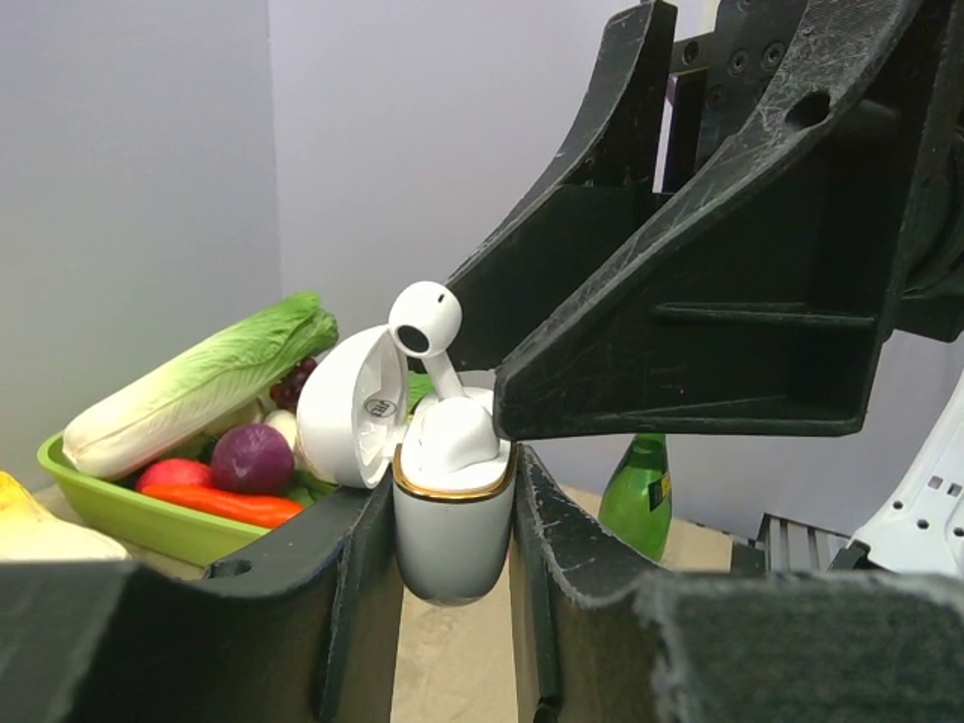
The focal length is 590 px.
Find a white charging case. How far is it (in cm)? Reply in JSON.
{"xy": [454, 478], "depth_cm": 10.1}
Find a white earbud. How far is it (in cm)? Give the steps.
Position in the image: (427, 309)
Endpoints: (395, 341), (454, 339)
Size in the image = sqrt((454 - 395)**2 + (341 - 339)**2) = 59 px
Actual size ~ 1.3 cm
Distance from the camera = focal length * actual size / size in the image = 590 * 1.3 / 59 = 13.0 cm
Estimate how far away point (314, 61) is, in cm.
77.5
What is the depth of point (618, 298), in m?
0.108
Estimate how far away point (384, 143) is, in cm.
76.8
